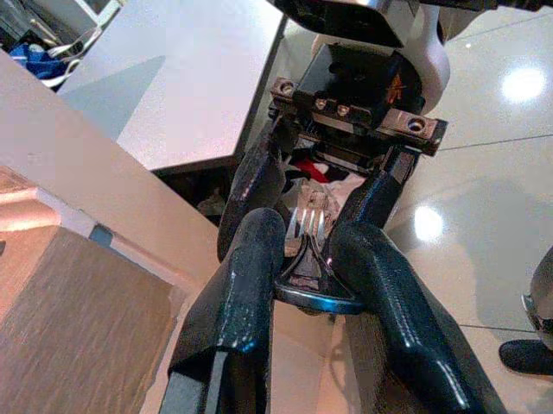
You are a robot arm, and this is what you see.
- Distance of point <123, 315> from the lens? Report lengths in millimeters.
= 404
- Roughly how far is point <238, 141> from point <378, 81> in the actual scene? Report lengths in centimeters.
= 29.7
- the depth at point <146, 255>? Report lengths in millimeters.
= 442
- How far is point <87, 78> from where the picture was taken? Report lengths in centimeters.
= 82.1
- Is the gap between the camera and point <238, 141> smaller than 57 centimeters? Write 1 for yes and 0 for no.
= 1
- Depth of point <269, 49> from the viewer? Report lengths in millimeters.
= 491
